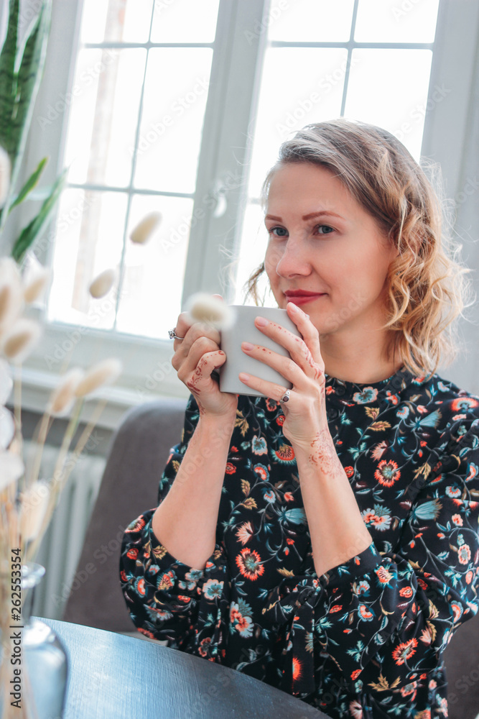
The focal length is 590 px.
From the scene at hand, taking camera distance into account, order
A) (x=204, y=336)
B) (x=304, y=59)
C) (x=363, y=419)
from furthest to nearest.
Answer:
(x=304, y=59) → (x=363, y=419) → (x=204, y=336)

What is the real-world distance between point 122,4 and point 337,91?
0.81 metres

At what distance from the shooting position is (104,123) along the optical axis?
6.31 ft

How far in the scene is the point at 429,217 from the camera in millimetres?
1024

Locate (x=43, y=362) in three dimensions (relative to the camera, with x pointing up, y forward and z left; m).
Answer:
(-0.01, 1.92, 0.63)

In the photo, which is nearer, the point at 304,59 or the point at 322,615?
the point at 322,615

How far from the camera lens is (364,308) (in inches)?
37.8

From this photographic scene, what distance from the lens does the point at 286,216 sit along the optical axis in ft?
3.06

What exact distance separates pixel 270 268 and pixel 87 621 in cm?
86

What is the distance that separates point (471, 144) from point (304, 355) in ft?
2.94

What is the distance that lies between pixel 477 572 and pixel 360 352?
0.38 m

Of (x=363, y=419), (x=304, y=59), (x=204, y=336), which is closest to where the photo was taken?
(x=204, y=336)

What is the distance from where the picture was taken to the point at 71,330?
1.87m

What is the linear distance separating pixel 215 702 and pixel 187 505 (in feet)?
1.00

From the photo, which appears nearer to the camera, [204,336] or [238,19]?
[204,336]

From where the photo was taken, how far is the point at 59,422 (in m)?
1.88

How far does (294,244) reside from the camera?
92 centimetres

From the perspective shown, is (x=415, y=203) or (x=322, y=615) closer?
(x=322, y=615)

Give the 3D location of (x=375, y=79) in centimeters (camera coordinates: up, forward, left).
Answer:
(71, 152, -35)

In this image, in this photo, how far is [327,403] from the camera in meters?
1.00

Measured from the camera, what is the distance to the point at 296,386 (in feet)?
2.45

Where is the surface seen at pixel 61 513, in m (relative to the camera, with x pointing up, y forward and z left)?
(-0.43, 1.68, 0.50)

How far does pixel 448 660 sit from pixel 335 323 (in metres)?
0.65
